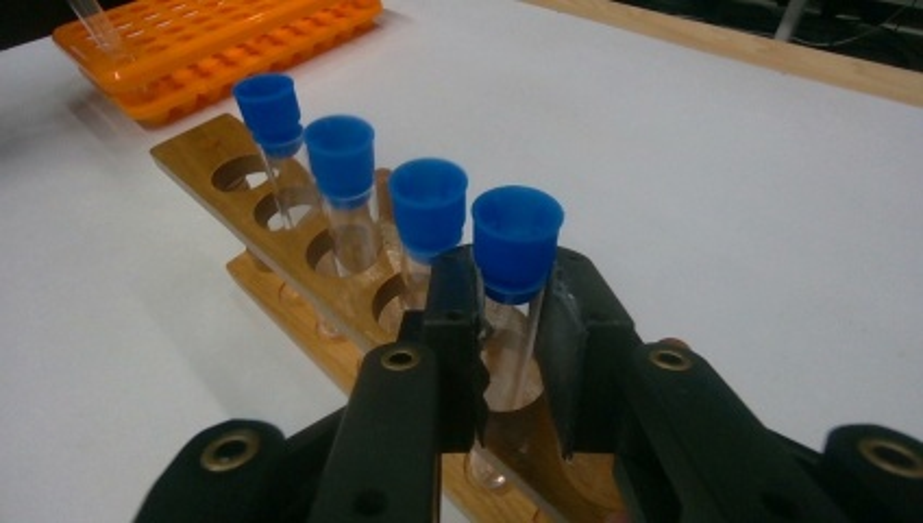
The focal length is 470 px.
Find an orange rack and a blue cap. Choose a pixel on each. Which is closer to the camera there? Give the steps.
Orange rack: pixel (197, 42), depth ≈ 34.3 cm
Blue cap: pixel (514, 271), depth ≈ 8.0 cm
Depths: 8.0 < 34.3
Closer to the camera: blue cap
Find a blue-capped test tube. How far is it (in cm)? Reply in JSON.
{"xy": [338, 136], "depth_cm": 9.3}
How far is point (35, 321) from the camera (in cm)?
24.1
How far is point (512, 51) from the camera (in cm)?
40.0
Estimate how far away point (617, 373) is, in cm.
7.4
